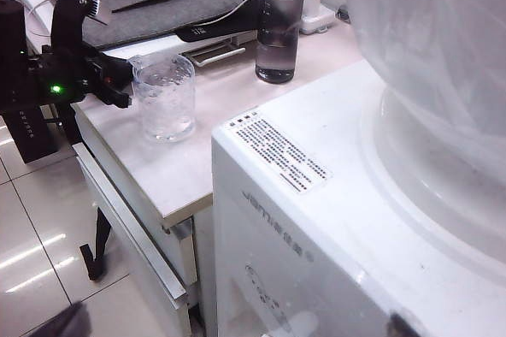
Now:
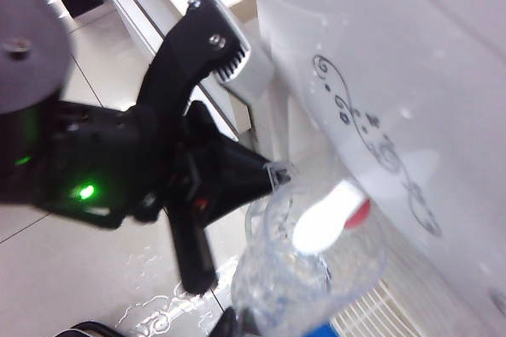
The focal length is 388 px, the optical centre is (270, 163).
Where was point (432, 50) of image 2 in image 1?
[293, 282]
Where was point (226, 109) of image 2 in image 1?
[178, 266]
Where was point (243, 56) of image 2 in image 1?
moved
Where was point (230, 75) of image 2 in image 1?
moved
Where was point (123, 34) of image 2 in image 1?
[73, 180]
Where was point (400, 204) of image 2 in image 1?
out of view
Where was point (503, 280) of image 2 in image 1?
out of view
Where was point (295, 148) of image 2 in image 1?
[234, 308]
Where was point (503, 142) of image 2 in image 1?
[321, 323]
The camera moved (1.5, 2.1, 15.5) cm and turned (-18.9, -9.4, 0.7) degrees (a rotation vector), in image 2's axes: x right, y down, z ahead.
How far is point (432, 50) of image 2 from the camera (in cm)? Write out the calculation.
Match in image 1: (293, 282)
Lens distortion: small
With the camera's turn undone = (293, 282) rotated by (18.9, 9.4, -0.7) degrees = (357, 151)
Shift in y = 151 - 50 = 101 px
Pixels from centre = 151 - 163 = -12 px
Depth = (focal length * move down - pixels from centre * move ahead) / shift = (388 * 2.1 - (-12) * 15.5) / 101 = (814.8 - (-186)) / 101 = 1000.8 / 101 = 9.9 cm
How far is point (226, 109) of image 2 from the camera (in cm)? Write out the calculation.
Match in image 1: (178, 266)
Lens distortion: small
With the camera's turn undone = (178, 266) rotated by (18.9, 9.4, -0.7) degrees = (246, 135)
Shift in y = 135 - 109 = 26 px
Pixels from centre = 135 - 163 = -28 px
Depth = (focal length * move down - pixels from centre * move ahead) / shift = (388 * 2.1 - (-28) * 15.5) / 26 = (814.8 - (-434)) / 26 = 1248.8 / 26 = 48.0 cm
